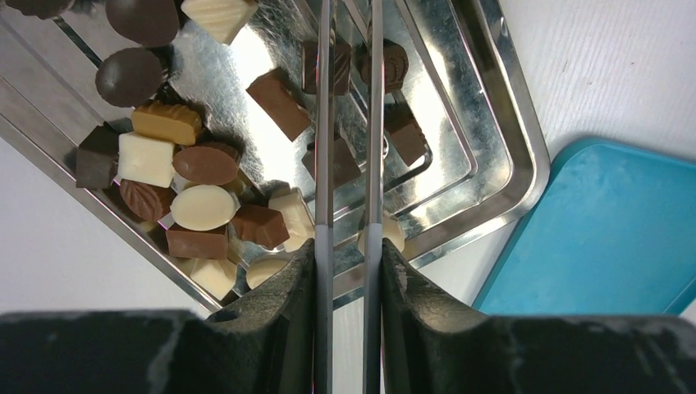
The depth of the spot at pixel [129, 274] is 25 centimeters.
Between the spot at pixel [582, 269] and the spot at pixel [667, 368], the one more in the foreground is the spot at pixel [667, 368].
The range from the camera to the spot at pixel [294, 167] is 22 centimeters.
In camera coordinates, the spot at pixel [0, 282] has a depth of 25 centimeters.
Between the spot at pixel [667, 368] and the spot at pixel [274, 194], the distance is 22 centimeters.
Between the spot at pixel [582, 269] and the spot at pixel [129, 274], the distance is 35 centimeters.
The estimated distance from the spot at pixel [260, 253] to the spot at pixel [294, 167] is 7 centimeters.
